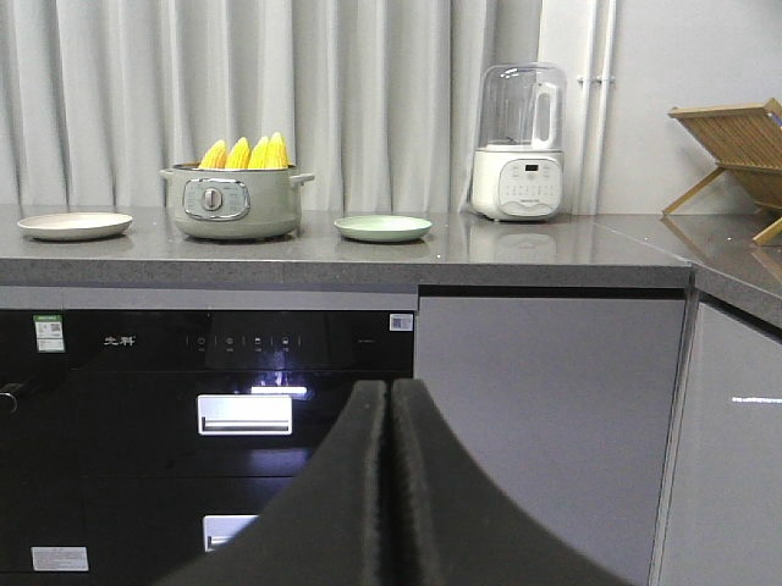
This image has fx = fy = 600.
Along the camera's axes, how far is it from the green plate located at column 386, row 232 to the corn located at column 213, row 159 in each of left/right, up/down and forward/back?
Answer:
35.1 cm left, 15.4 cm up, 9.1 cm forward.
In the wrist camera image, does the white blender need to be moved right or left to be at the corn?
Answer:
Left.
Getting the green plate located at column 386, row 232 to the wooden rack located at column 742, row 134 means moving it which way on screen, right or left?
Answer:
Right.
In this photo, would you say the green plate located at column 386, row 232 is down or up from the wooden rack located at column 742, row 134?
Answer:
Down.
